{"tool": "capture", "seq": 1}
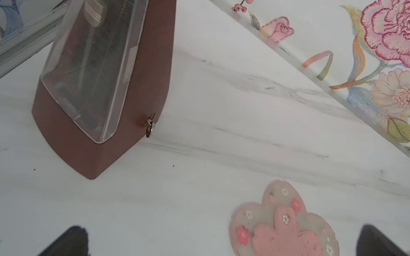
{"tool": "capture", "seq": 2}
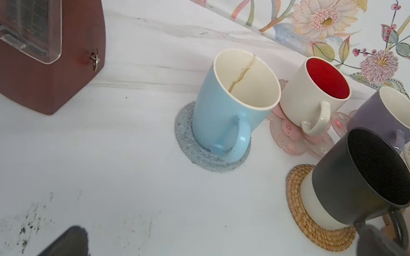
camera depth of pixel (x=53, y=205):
275 mm.
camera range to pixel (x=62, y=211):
275 mm.
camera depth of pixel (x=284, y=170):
396 mm.
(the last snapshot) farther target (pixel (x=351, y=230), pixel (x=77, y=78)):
Pixel (x=351, y=230).
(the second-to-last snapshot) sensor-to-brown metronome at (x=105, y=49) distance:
187 mm.
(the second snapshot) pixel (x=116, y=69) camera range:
383 mm.
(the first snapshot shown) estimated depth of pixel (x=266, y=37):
530 mm.
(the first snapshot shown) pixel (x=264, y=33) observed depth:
528 mm.
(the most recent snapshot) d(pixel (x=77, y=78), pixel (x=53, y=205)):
128 mm.
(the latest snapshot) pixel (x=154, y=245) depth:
288 mm.
